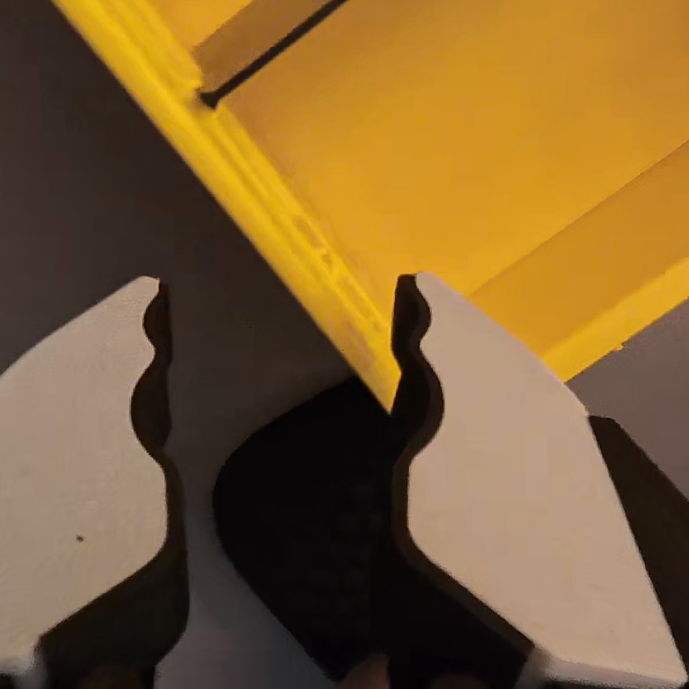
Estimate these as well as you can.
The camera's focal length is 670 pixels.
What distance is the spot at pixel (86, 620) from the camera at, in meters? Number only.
0.06
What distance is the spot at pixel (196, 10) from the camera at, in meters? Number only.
0.19
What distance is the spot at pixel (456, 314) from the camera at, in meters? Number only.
0.12
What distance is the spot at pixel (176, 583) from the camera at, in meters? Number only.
0.07
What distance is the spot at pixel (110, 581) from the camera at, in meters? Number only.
0.07
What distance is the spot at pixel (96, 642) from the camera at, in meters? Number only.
0.06
